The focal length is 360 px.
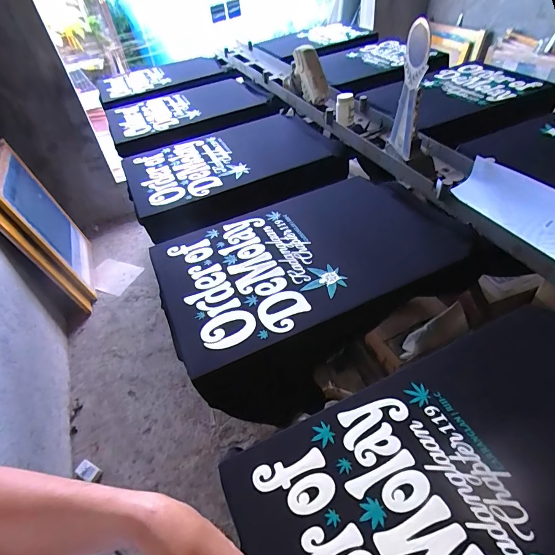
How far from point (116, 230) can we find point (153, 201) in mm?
1567

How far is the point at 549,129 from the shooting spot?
115.3 centimetres

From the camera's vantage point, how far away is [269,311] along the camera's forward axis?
71.1 cm

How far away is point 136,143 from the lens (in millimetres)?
1385

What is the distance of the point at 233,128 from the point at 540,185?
40.21 inches

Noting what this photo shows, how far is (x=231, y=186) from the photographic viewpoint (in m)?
1.14

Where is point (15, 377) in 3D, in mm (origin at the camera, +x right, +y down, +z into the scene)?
(-918, 350, 1275)

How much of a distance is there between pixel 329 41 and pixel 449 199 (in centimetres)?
211.2

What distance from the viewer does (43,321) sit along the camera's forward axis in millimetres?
1654

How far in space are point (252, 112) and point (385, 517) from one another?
140.1 centimetres

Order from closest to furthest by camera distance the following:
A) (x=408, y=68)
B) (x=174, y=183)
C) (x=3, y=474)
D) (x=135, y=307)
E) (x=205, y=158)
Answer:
1. (x=3, y=474)
2. (x=408, y=68)
3. (x=174, y=183)
4. (x=205, y=158)
5. (x=135, y=307)

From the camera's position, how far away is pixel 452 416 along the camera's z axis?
541mm

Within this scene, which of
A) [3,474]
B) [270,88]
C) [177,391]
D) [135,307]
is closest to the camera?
[3,474]

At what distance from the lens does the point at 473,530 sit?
0.44 metres

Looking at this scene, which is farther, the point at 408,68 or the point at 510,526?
the point at 408,68

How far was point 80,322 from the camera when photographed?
193.4cm

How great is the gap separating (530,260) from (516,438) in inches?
13.84

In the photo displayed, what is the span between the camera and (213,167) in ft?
3.84

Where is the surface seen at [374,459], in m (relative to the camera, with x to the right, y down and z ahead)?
(0.135, 0.254, 0.507)

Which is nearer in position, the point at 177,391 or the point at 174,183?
the point at 174,183

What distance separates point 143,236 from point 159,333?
834 mm

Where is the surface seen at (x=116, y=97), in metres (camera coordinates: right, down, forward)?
(-0.829, -0.927, 1.871)

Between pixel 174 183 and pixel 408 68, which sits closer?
pixel 408 68
